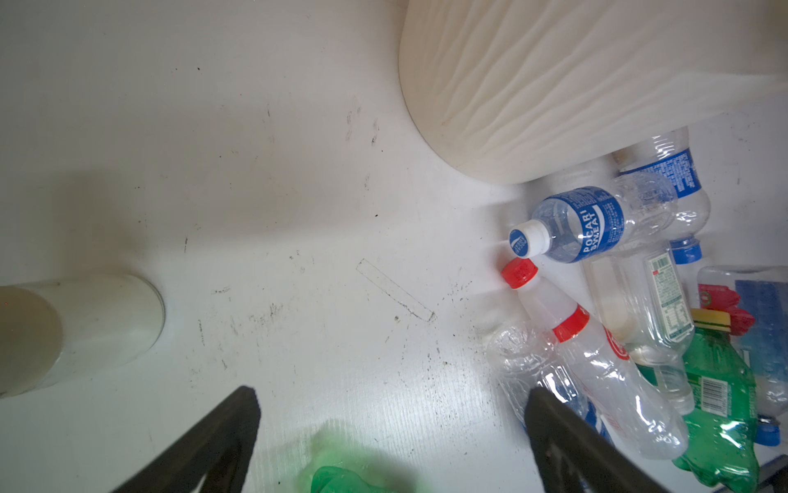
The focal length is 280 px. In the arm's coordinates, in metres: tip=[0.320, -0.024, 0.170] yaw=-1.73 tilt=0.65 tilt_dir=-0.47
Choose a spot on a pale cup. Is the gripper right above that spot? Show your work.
Pale cup: pixel (85, 328)
Going straight down, the gripper lands at: (352, 333)
Offset right in the image ≈ -0.152 m
Offset up in the image ≈ 0.017 m
Image right, in the arm's axes = (cos(yaw), sin(yaw)) = (cos(-1.73), sin(-1.73)) = (-0.159, -0.987)
Image up, in the arm's axes = (-sin(yaw), cos(yaw)) = (0.987, -0.159)
Move = offset right × image right + offset up × image up = -0.152 × (-0.159, -0.987) + 0.017 × (0.987, -0.159) = (0.041, 0.147) m
New position = tip + move = (0.320, -0.024) + (0.041, 0.147) = (0.361, 0.123) m
Distance to move = √(0.041² + 0.147²) = 0.153 m
Lined up (within 0.02 m)? 0.153 ≥ 0.02, so no
